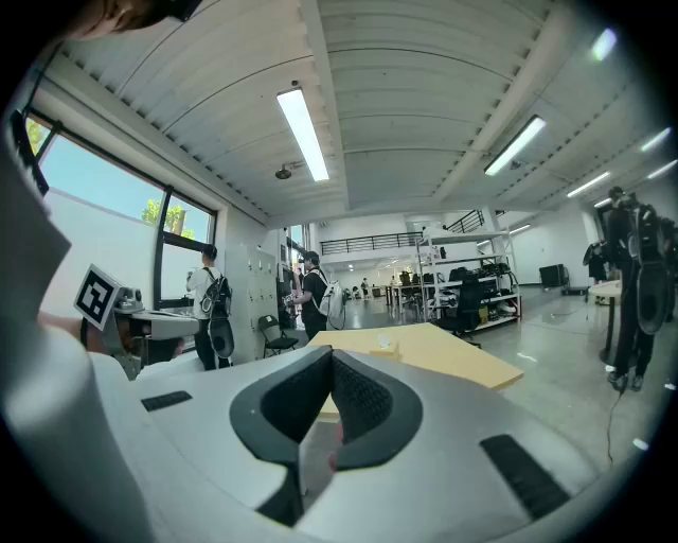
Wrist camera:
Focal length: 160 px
The spot at (384, 345) or the spot at (211, 210), farther from camera? Use a full sentence.
From the camera's viewpoint, the farther of the spot at (384, 345) and the spot at (211, 210) is the spot at (211, 210).
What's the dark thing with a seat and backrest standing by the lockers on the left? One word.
Chair
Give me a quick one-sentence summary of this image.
A fisheye wrist view over a gripper with dark fingers, showing a bright workshop with a light wooden tabletop, shelving, and several people, some wearing backpacks.
In this picture, how far from the camera is the spot at (270, 224)? Roughly is fine. Tell me briefly.
The spot at (270, 224) is at a depth of 3.3 m.
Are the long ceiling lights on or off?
They're on
If I'm looking through this camera, how far away is the table at (456, 361)? Roughly is fine. Use a full sentence.
In this image, the depth of the table at (456, 361) is roughly 0.6 m.
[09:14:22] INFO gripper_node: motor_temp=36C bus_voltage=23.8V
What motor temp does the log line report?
The log reports a motor temp of 36C.
